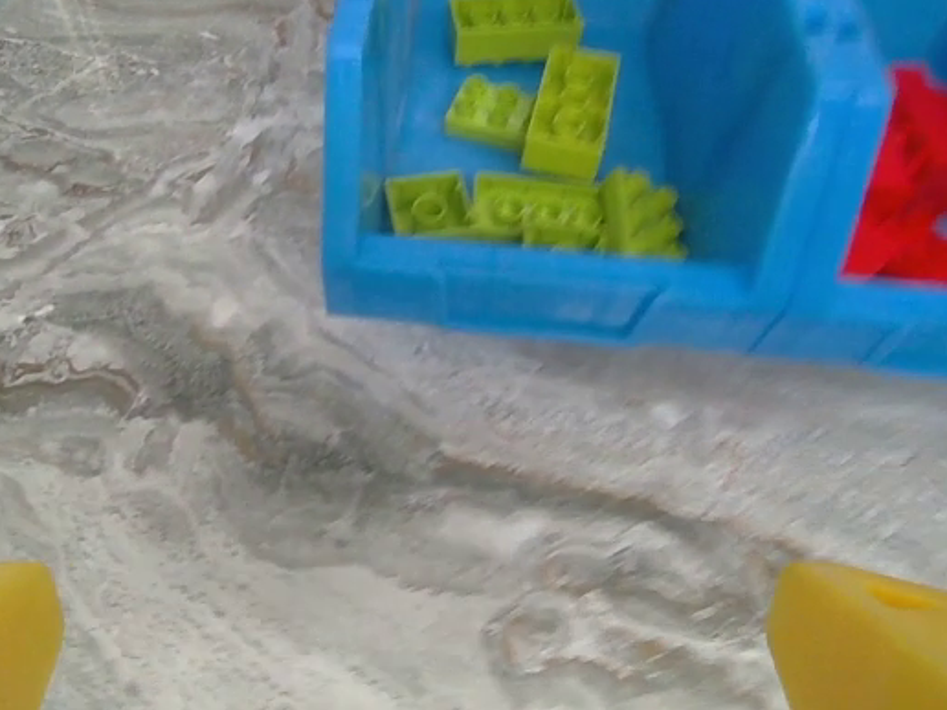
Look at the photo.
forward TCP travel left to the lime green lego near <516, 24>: 32.4 centimeters
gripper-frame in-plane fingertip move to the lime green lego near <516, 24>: 5.3 centimeters to the right, 5.6 centimeters up
